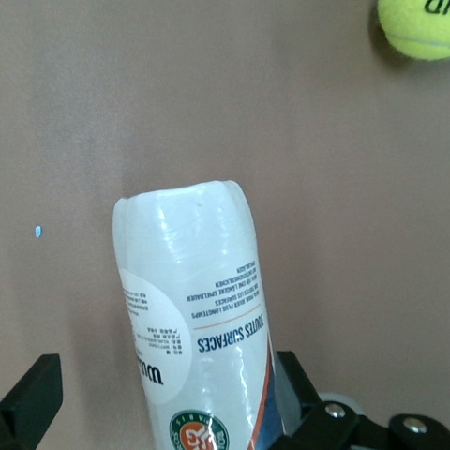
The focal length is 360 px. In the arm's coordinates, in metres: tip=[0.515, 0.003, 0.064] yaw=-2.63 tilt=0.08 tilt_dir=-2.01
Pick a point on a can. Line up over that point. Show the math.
Can: pixel (191, 318)
Spot straight below the gripper: (168, 353)
Offset right in the picture ≈ 0.011 m
Offset up in the picture ≈ 0.018 m
Picture right, in the arm's axes = (cos(yaw), sin(yaw)) = (cos(-2.63), sin(-2.63)) = (-0.872, -0.490)
Picture up, in the arm's axes = (-sin(yaw), cos(yaw)) = (0.490, -0.872)
Move = offset right × picture right + offset up × picture up = 0.011 × (-0.872, -0.490) + 0.018 × (0.490, -0.872) = (-0.001, -0.021) m
New position = tip + move = (0.515, 0.003) + (-0.001, -0.021) = (0.514, -0.018) m
Length of the move = √((-0.001)² + (-0.021)²) = 0.021 m
Lined up before moving (within 0.02 m)? 0.021 ≥ 0.02, so no
